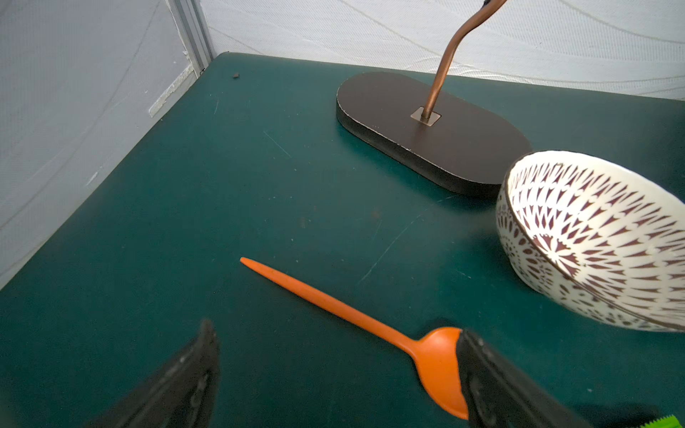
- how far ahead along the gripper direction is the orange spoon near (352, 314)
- Around 4.6 centimeters to go.
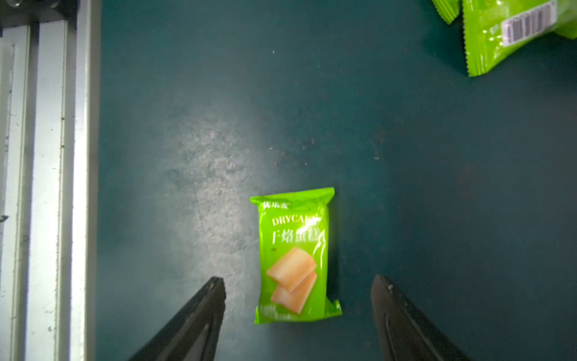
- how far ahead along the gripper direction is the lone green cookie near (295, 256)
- Around 2.4 centimeters to go.
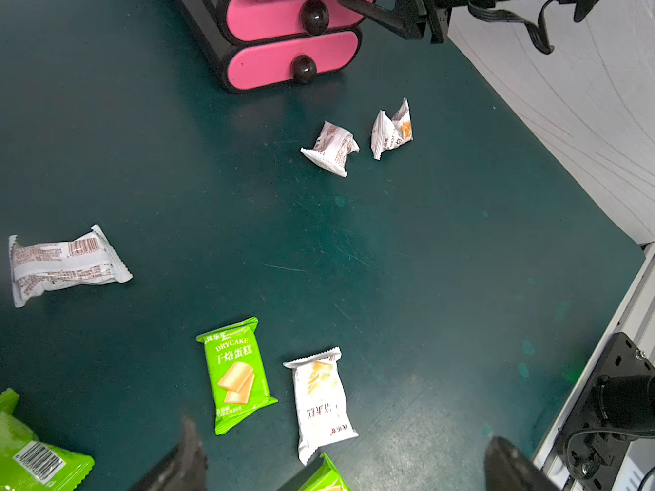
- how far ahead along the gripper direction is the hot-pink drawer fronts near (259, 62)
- Around 35.6 centimeters to go.
